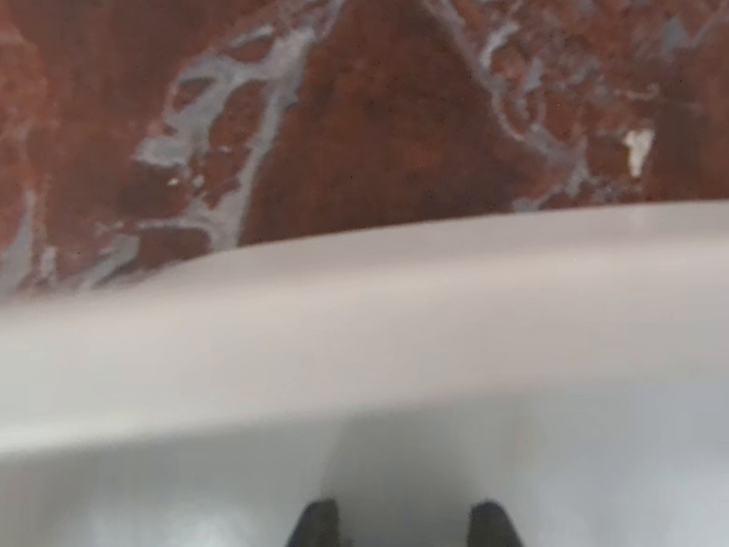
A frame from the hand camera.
How far away does pixel x=534, y=106 sit from the point where this was shot (cm)? Roughly is fine. Format: JSON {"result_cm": 9}
What's the range from the camera to pixel x=694, y=482 (cm)? Roughly is fine. Format: JSON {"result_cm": 10}
Would pixel x=412, y=204 be more than 5.9 cm from the camera in this shot? Format: JSON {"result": true}
How far apart are pixel x=249, y=43 and pixel x=412, y=204 in real space, point to point (cm)? Roughly is fine. Format: JSON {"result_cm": 3}
20 cm: is pixel x=249, y=43 farther than that from the camera? Format: JSON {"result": false}
Estimate the distance between the camera and pixel x=300, y=541. (Unit: cm) Roughly is fine. Format: JSON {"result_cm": 9}
Any idea how far pixel x=102, y=144 is from pixel x=534, y=106 (cm)? Roughly is fine. Format: JSON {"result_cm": 6}
